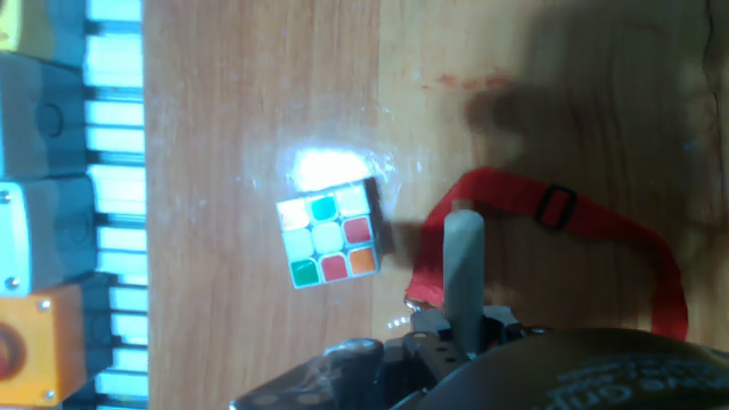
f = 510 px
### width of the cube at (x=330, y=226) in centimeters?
about 5.9 centimetres

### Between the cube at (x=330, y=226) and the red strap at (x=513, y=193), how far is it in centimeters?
about 13.1 centimetres

